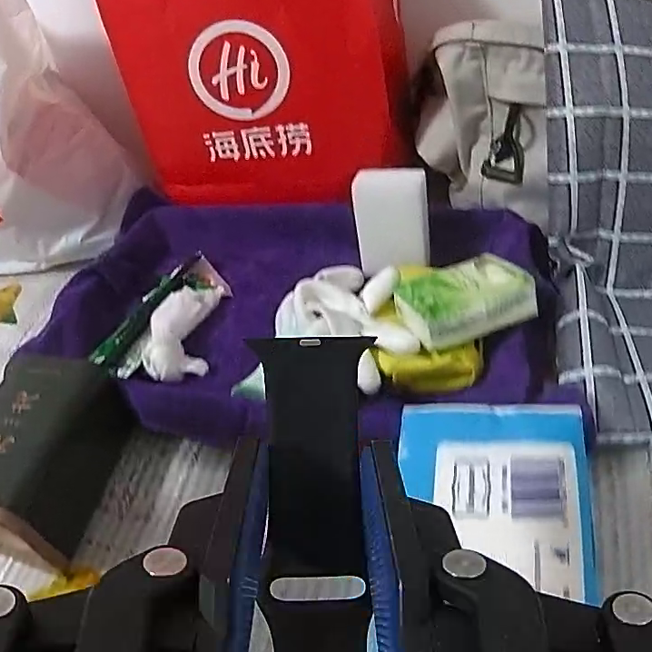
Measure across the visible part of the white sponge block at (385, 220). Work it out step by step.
Real size: about 5.1 cm
Endpoints: (356, 223), (426, 217)
Size in pixels = sqrt((426 - 356)^2 + (223 - 217)^2) = 70 px
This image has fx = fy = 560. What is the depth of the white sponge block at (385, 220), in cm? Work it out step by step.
Distance from the camera = focal length * real size / size in pixels = 560 * 5.1 / 70 = 40.8 cm
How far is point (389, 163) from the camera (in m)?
0.441
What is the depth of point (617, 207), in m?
0.332
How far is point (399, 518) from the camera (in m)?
0.091
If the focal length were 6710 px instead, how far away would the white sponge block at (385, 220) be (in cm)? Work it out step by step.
Distance from the camera = focal length * real size / size in pixels = 6710 * 5.1 / 70 = 488.9 cm
